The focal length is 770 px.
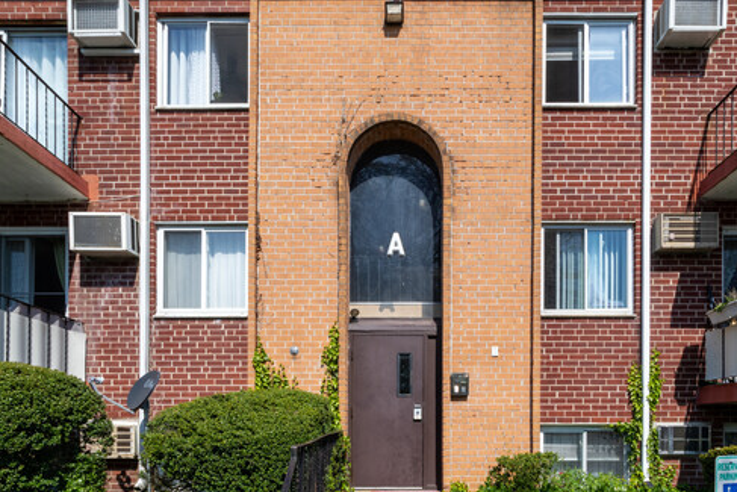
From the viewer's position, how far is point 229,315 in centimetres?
1020

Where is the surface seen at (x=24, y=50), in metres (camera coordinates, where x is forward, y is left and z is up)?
(10.78, 4.72, 2.69)

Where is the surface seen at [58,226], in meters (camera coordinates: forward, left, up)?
(10.42, 4.12, 0.26)

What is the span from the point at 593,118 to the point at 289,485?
6384mm

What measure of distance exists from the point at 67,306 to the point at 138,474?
2384 mm

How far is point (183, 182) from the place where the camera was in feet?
34.2

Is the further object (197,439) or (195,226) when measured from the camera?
(195,226)

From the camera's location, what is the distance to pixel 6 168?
9465mm

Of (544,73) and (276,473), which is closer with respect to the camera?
(276,473)

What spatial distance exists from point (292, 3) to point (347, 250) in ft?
11.2

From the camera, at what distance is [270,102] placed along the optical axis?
1036 cm

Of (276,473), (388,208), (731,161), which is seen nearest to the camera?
(276,473)

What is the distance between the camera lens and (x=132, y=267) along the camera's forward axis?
1029 centimetres

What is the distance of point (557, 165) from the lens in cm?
1021

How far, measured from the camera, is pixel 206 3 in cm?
1058

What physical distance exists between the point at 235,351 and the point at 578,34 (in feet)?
20.7

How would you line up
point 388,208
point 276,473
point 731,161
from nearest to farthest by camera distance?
1. point 276,473
2. point 731,161
3. point 388,208

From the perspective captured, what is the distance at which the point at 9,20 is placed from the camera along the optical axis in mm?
10599

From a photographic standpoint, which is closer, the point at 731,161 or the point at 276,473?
the point at 276,473

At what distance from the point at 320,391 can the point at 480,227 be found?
299 cm

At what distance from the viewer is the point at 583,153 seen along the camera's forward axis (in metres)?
10.2

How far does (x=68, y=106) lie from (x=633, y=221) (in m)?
7.65

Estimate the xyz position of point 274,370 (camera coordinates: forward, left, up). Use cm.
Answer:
(1008, 122, -161)
